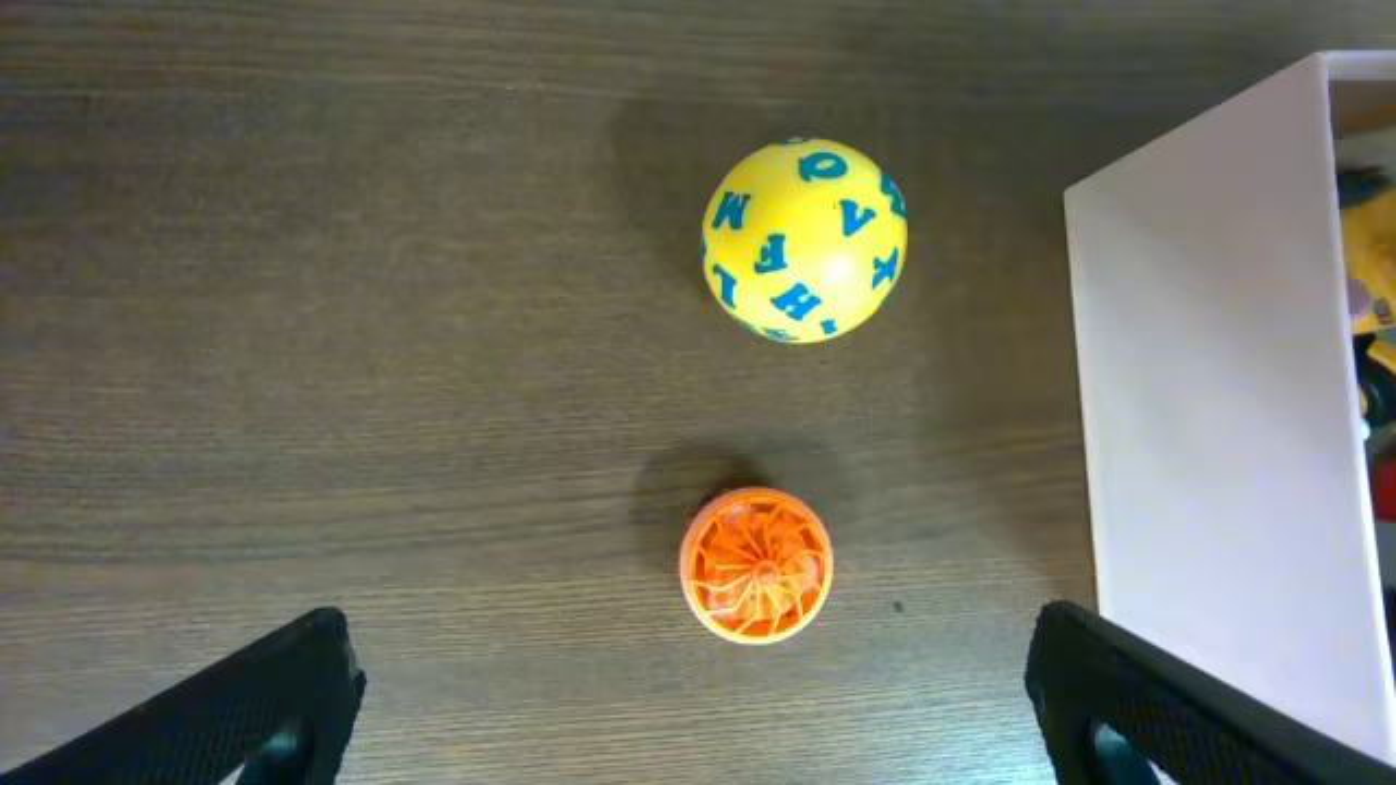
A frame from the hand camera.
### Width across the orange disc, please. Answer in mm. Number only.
51

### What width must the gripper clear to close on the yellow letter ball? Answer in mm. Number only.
62

